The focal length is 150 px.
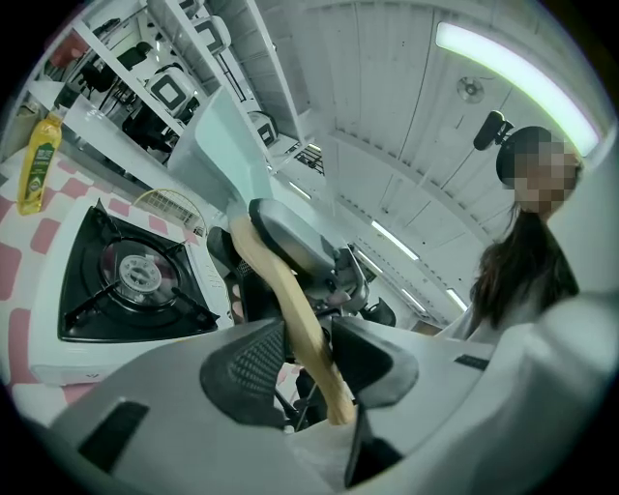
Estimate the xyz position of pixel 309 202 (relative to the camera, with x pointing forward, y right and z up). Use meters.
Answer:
(5.061, 0.007, 1.603)

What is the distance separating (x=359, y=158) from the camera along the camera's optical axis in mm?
2333

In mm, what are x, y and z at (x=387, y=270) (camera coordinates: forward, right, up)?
(4353, 2537, -739)

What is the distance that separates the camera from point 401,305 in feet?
14.300

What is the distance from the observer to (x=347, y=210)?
392.7 cm

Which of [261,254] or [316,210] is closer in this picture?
[261,254]

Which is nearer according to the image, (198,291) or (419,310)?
(198,291)

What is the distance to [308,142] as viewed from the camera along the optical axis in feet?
4.677

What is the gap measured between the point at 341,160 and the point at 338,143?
404 millimetres

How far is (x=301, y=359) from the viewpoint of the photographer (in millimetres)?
87

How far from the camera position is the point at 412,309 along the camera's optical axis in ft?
13.851

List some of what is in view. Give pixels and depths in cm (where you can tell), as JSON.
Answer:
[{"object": "stove", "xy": [126, 281]}, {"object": "light wooden handle", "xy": [287, 310], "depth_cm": 9.1}]

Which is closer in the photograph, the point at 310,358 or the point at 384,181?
the point at 310,358

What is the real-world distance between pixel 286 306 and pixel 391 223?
3619 mm

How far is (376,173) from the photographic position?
2.316 metres

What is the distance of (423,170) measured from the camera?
5.162 ft

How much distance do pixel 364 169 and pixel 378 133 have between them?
827mm

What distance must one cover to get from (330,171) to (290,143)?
1549mm
